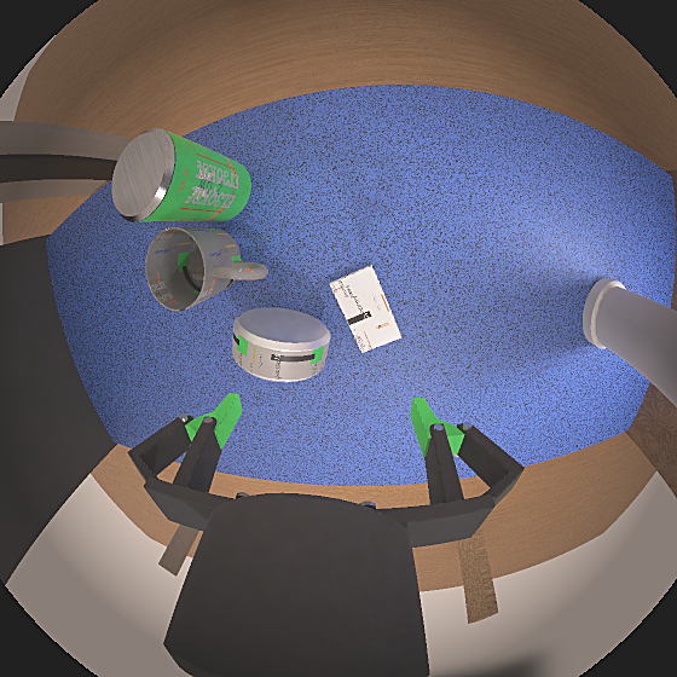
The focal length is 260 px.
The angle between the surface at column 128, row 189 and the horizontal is 0°.
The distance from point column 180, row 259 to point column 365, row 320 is 20.7 cm.
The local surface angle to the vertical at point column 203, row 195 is 0°.
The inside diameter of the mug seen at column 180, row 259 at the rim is 7.1 cm.
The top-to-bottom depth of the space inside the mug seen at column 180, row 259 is 6.5 cm.
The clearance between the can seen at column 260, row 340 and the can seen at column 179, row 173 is 9.2 cm.
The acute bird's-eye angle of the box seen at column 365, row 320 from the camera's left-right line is 65°.
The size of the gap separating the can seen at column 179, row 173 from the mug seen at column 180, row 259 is 0.5 cm.
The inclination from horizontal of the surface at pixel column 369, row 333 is 0°.
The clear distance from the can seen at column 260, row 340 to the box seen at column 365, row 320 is 2.0 cm.
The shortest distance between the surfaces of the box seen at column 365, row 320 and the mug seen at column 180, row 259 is 5.7 cm.
